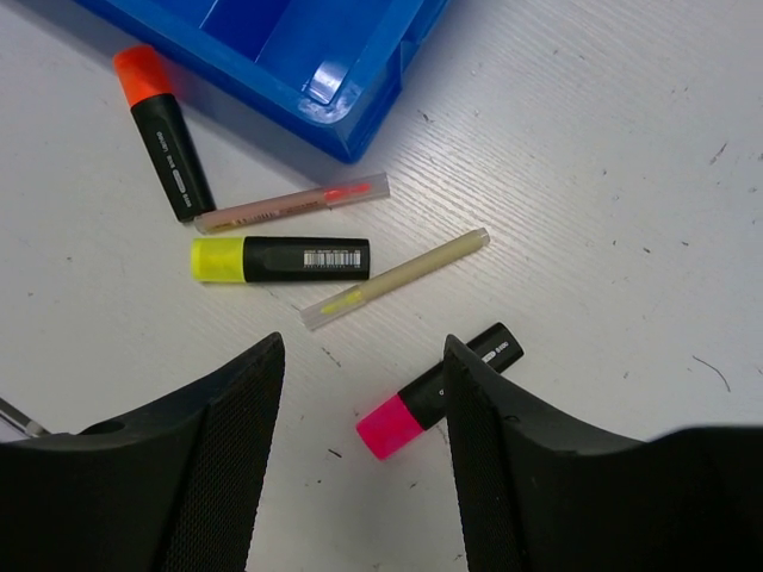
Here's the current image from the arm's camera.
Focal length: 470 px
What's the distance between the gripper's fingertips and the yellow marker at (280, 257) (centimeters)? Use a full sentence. The straight-line distance between the gripper tips and the yellow marker at (280, 257) is 13.6cm.
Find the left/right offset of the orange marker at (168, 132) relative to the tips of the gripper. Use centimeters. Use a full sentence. The sideways correction needed to align the end effector with the orange marker at (168, 132) is 12.1cm left.
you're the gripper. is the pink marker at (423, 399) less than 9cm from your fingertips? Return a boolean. false
